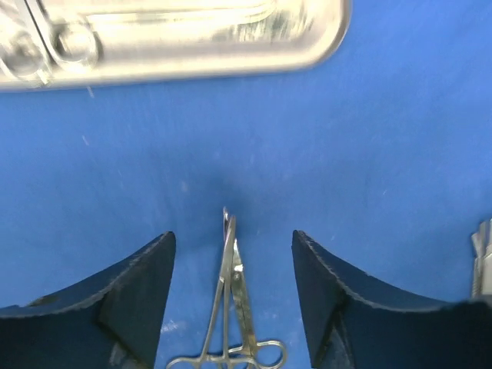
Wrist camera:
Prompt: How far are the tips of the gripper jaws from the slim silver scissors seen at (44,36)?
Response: 6.4 inches.

